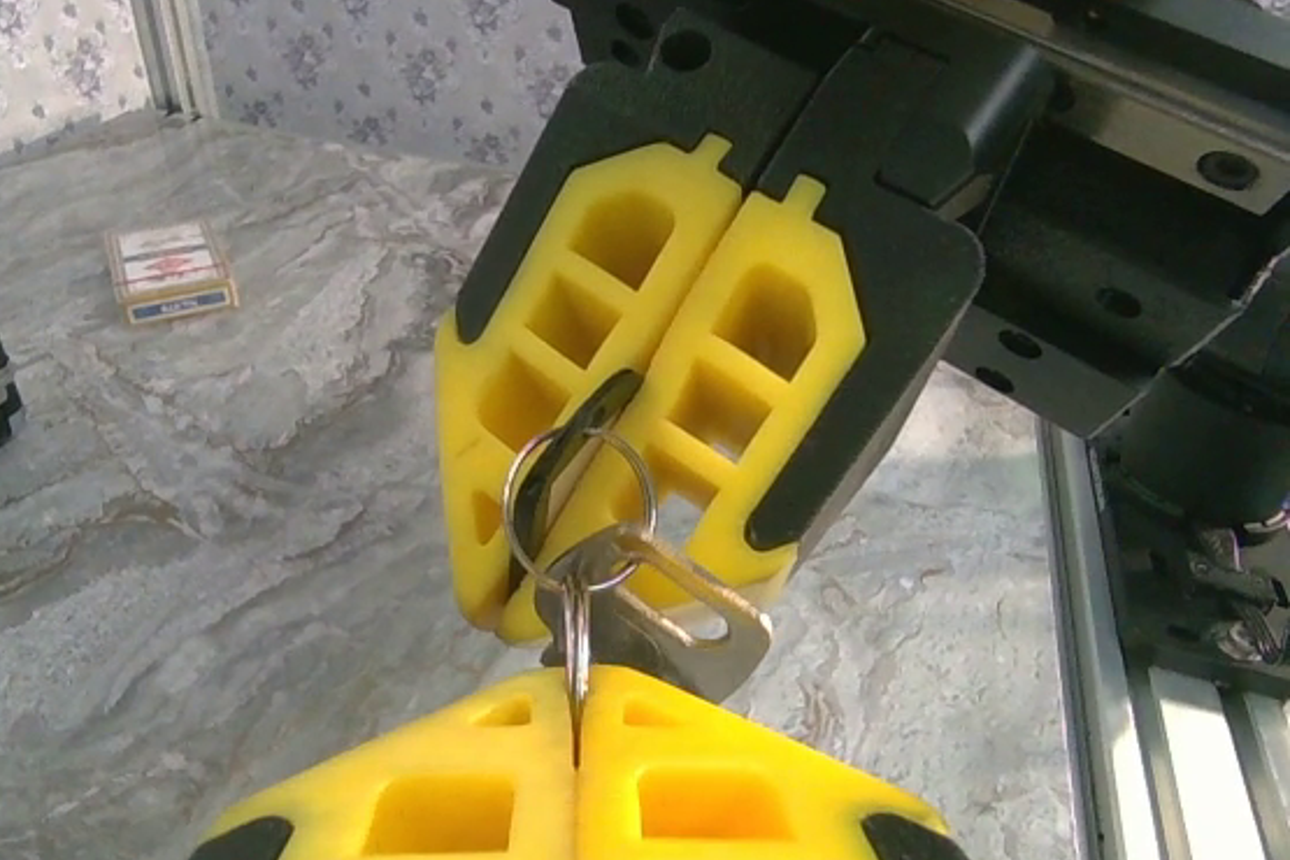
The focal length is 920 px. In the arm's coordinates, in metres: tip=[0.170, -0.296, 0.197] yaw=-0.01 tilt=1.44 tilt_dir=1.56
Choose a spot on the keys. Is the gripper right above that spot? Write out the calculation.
Keys: at (703, 619)
Spot straight below the gripper: below the image
Offset right in the image ≈ 0.015 m
Offset up in the image ≈ 0.014 m
Image right, in the arm's axes = (cos(yaw), sin(yaw)) = (cos(-0.01), sin(-0.01)) = (1.000, -0.010)
Image up, in the arm's axes = (-sin(yaw), cos(yaw)) = (0.010, 1.000)
Move = offset right × image right + offset up × image up = 0.015 × (1.000, -0.010) + 0.014 × (0.010, 1.000) = (0.015, 0.014) m
Target = tip + move = (0.170, -0.296) + (0.015, 0.014) = (0.185, -0.282) m
Length of the move = √(0.015² + 0.014²) = 0.021 m
Lined up (within 0.02 m)? 0.021 ≥ 0.02, so no
